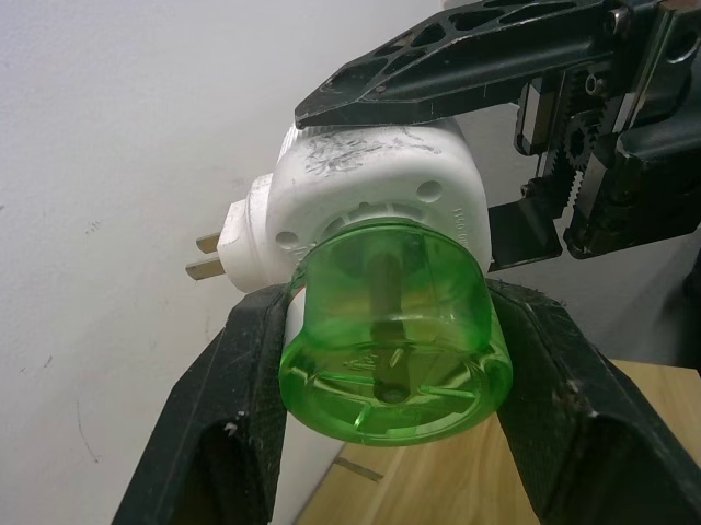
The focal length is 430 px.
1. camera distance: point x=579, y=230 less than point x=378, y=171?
nope
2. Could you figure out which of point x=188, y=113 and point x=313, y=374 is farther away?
point x=188, y=113
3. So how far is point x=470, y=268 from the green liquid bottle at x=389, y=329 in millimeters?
approximately 24 mm
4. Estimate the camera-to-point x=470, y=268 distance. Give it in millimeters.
approximately 80 mm
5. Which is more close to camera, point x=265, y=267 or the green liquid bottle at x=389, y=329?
the green liquid bottle at x=389, y=329
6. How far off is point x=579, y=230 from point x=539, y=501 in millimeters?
approximately 72 mm
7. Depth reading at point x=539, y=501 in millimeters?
approximately 67 mm
